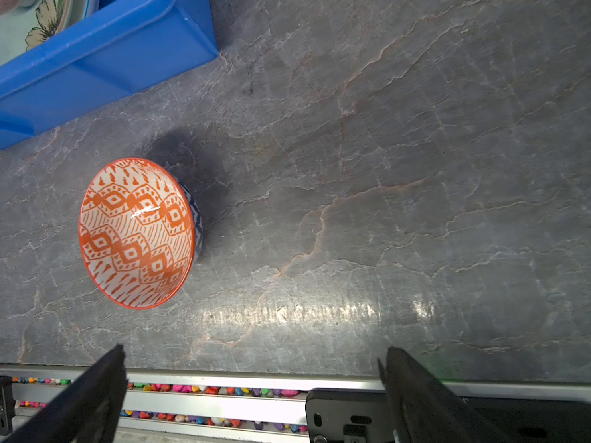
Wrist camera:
### Starting from the middle of the photo, should the arm slide right or left to avoid the orange patterned bowl seen at (141, 230)?
right

### Pulling the orange patterned bowl seen at (141, 230) toward the side edge of the photo it's farthest from: left or right?
right

